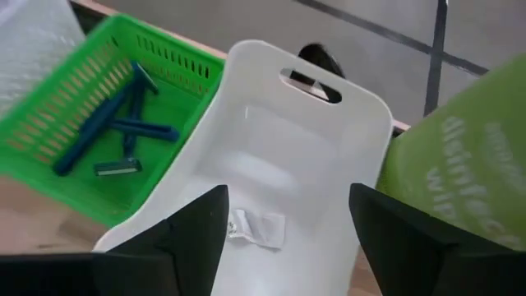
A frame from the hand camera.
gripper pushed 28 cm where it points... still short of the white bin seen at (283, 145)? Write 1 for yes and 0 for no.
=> 0
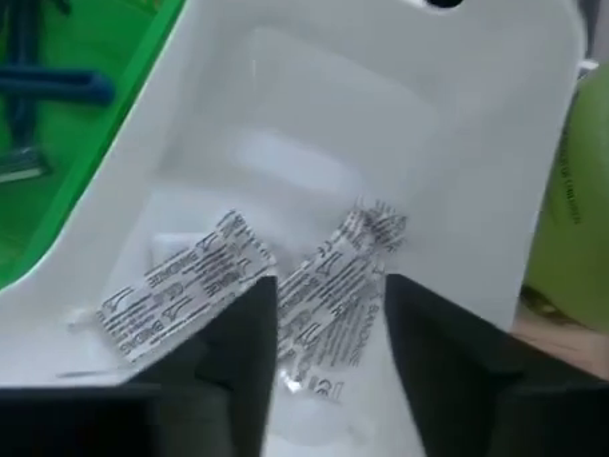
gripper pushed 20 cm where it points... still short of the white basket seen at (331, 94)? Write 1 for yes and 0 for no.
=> 0
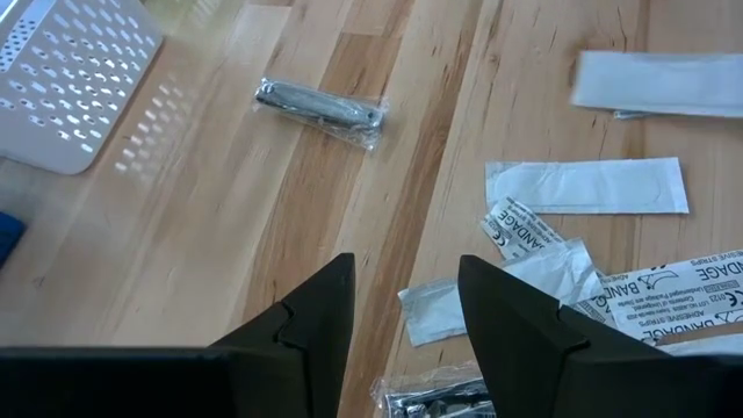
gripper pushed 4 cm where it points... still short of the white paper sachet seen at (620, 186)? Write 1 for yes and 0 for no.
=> 1
